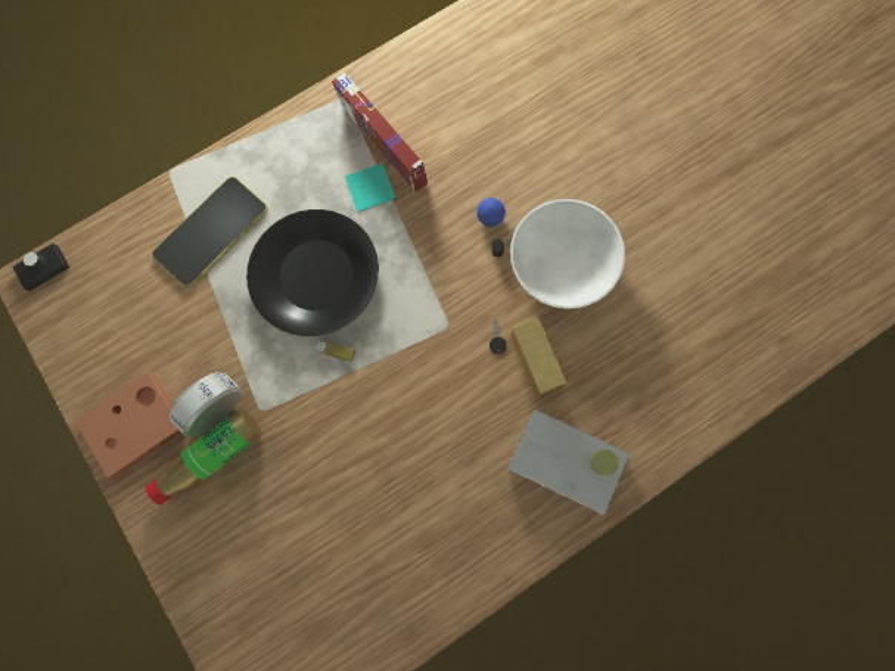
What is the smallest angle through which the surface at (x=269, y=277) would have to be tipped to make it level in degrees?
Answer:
26 degrees.
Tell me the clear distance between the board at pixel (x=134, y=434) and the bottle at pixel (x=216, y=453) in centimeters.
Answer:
3 cm.
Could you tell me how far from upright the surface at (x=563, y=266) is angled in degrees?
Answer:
90 degrees.
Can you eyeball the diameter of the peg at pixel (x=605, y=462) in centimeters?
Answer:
3 cm.
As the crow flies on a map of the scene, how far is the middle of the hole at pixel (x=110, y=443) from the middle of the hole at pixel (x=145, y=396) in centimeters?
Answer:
7 cm.
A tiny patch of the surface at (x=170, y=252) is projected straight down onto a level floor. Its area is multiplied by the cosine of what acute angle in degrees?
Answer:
0 degrees.
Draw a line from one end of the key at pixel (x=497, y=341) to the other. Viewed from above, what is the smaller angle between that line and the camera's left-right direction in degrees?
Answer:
85 degrees.
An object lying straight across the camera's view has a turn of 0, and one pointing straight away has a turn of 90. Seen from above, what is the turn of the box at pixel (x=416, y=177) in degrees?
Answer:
51 degrees.
